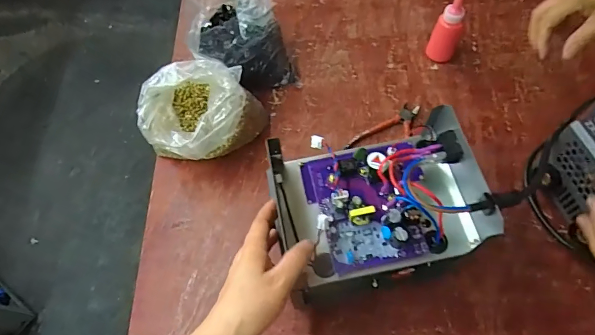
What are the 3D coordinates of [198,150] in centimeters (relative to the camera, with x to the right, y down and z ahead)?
(-13.8, -2.4, 55.1)

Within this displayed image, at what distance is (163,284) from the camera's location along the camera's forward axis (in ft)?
1.82

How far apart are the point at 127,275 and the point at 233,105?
30.8 centimetres

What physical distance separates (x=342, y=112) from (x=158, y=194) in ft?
1.07

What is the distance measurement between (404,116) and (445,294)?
28.1 centimetres

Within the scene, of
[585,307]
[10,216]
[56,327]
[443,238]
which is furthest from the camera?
[10,216]

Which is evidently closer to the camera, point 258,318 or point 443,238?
point 258,318

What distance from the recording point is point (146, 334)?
0.53 m

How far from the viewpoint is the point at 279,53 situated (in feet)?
2.19

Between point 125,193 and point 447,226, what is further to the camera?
point 125,193

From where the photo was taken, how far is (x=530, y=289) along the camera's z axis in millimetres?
517

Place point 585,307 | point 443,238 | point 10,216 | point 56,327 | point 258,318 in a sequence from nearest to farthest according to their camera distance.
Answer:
point 258,318, point 443,238, point 585,307, point 56,327, point 10,216

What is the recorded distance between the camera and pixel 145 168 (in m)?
0.69

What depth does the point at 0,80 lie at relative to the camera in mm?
824

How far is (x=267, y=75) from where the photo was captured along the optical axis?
667 millimetres

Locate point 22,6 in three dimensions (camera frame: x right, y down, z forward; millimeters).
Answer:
(-656, -385, 945)

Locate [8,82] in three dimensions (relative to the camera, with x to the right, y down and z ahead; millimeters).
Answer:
(-600, -176, 821)

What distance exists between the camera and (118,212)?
0.66 meters

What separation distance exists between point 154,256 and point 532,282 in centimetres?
51.7

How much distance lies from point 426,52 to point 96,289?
0.67m

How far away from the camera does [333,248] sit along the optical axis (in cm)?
41.9

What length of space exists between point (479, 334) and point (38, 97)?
875 millimetres

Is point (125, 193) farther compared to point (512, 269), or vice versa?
point (125, 193)
